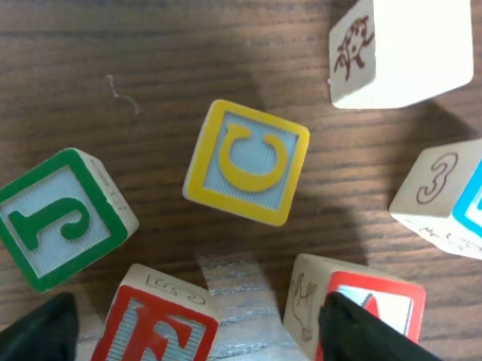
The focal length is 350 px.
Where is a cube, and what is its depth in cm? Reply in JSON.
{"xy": [60, 216], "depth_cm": 9.2}
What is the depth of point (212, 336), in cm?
9.4
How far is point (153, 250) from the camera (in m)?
0.12
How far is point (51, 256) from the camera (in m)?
0.09
